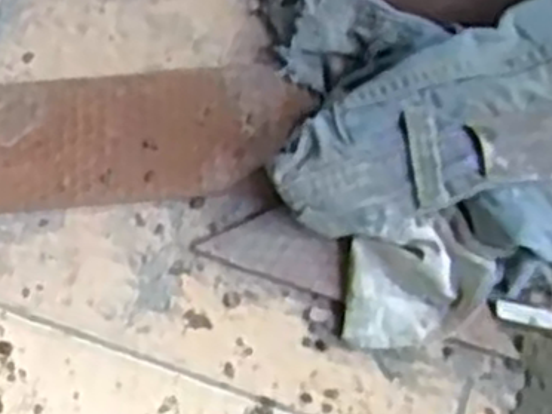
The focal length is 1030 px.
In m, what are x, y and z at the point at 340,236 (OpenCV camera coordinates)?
(0.039, 0.018, 0.628)

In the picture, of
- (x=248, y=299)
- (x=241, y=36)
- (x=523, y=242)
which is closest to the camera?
(x=523, y=242)

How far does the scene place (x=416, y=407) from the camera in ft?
2.05

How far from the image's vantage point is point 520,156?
2.009 ft

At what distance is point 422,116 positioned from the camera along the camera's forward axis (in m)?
0.62

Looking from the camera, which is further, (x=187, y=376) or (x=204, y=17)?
(x=204, y=17)

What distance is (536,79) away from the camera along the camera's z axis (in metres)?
0.64

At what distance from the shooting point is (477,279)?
0.63m

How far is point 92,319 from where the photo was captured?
65.3cm

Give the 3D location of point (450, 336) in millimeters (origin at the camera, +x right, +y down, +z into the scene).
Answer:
(108, 79, 634)

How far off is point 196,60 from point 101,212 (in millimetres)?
134

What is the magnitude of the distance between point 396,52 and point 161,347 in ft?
0.79

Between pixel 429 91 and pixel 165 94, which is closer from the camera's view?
pixel 429 91

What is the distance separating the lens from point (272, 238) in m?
0.66

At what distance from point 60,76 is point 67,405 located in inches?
9.46

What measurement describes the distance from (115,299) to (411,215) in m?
0.20

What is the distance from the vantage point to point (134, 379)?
63.9cm

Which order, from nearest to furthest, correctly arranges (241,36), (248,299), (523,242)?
(523,242) → (248,299) → (241,36)

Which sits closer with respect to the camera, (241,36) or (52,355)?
(52,355)

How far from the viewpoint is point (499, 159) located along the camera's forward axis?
0.61 meters

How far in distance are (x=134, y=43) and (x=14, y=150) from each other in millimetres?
119

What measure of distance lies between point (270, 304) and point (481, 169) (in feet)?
0.52

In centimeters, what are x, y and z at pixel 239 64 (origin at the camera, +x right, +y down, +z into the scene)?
(-2.5, -10.0, 72.0)
